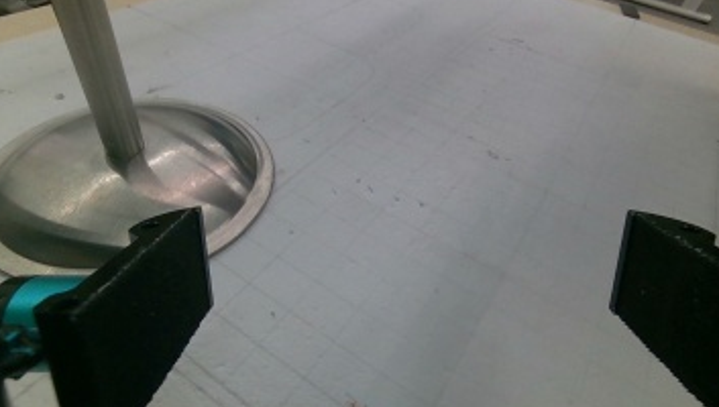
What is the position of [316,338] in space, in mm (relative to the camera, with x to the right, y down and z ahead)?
(-18, 57, 186)

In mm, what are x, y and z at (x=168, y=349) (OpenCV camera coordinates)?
(-34, 26, 80)

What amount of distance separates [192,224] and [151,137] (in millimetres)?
200

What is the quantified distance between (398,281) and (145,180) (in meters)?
0.145

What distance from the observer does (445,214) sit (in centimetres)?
25.6

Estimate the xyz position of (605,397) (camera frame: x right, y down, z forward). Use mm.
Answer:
(102, 81, 181)

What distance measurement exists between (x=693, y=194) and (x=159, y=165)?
345 millimetres

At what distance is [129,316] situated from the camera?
0.069 meters

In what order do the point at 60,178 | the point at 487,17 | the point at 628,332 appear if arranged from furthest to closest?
the point at 487,17 > the point at 60,178 > the point at 628,332

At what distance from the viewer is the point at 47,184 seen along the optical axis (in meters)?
0.228

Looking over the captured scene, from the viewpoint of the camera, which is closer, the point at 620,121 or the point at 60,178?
the point at 60,178

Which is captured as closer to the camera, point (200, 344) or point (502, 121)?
point (200, 344)

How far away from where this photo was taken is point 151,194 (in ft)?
0.765

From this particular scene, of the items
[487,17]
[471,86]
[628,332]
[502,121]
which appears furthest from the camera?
[487,17]

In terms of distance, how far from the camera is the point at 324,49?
16.10 inches

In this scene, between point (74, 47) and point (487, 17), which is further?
point (487, 17)

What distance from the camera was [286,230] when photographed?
0.758 ft

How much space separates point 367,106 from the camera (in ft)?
1.113

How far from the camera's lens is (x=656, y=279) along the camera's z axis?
70mm

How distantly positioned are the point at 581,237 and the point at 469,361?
4.58 inches

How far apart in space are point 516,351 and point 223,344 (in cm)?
12.5

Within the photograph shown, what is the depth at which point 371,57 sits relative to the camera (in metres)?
0.410

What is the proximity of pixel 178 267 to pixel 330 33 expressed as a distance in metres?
0.404
